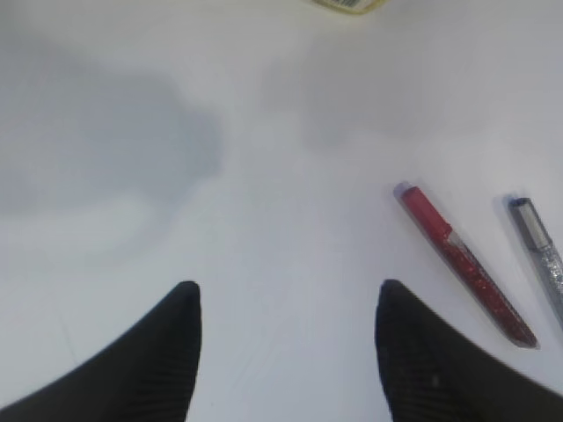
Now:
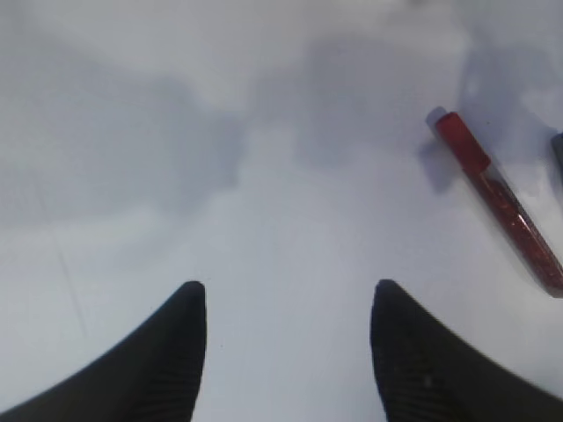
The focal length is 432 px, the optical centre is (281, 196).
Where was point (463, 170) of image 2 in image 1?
[428, 236]
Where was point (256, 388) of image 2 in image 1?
out of view
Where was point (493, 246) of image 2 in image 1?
[459, 303]
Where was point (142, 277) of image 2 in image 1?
hidden
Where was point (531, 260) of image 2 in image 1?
[495, 315]
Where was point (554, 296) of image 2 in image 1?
[519, 346]
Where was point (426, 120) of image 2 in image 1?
[392, 193]
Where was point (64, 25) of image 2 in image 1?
[65, 124]
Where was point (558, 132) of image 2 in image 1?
[513, 198]
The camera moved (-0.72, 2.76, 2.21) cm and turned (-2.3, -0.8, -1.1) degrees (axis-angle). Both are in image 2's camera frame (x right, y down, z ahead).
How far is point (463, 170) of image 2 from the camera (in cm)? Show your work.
Same point in image 1: (428, 236)
Lens distortion: small
Without the rotation = (428, 236) rotated by (2.3, 0.8, 1.1) degrees = (434, 222)
Shift in y = 222 − 170 = 52 px
Pixels from centre = 222 − 196 = 26 px
Depth = (focal length × move down − pixels from centre × move ahead) / shift = (432 × 2.76 − 26 × 2.21) / 52 = (1192.32 − 57.46) / 52 = 1134.86 / 52 = 21.8 cm
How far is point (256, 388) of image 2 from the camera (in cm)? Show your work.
Same point in image 1: out of view, so can't triangulate
Estimated depth ≈ 22.7 cm
